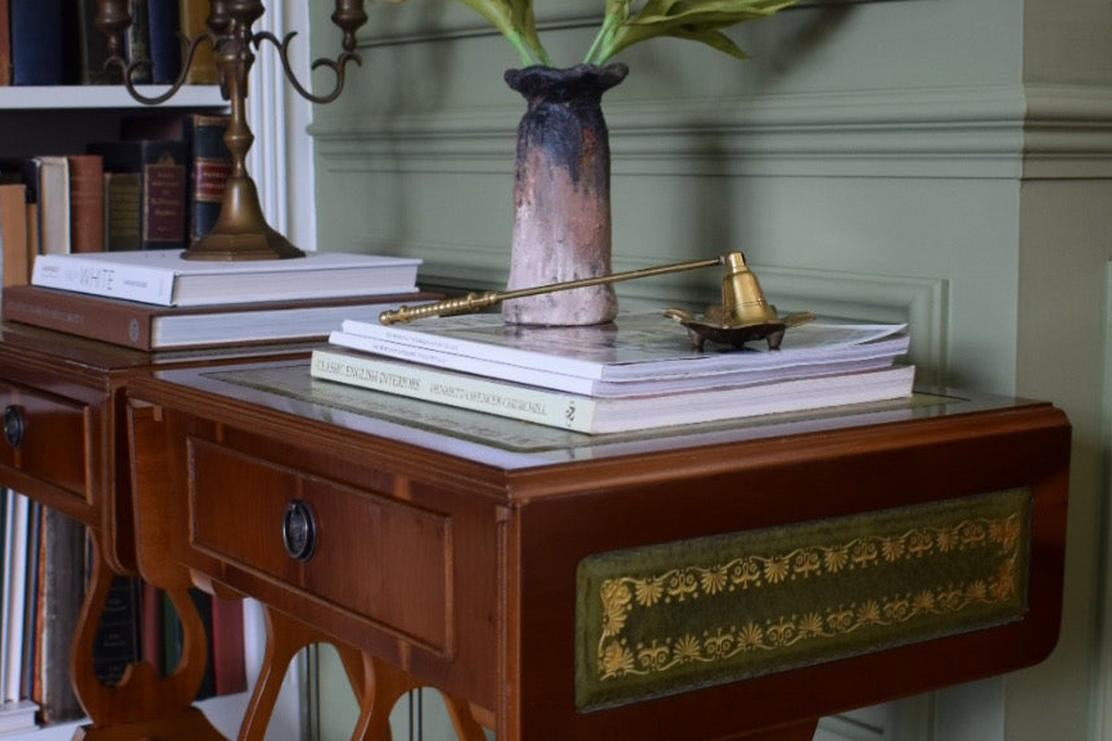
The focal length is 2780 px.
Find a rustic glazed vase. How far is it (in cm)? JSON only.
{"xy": [561, 195], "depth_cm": 165.5}
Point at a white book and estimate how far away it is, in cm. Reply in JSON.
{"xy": [609, 407], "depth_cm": 146.3}
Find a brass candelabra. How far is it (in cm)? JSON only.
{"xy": [233, 86], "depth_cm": 193.8}
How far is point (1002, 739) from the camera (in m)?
1.684
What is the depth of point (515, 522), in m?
1.378
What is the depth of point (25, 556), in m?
2.238
